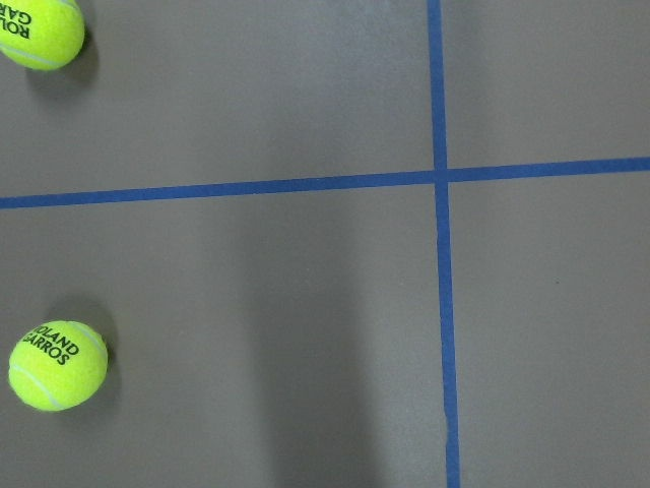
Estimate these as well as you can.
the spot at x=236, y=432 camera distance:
15.3 inches.
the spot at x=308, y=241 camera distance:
14.9 inches.
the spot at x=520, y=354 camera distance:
14.1 inches.
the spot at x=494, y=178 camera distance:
14.1 inches.
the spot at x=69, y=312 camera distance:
16.0 inches.
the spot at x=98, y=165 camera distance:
15.8 inches.
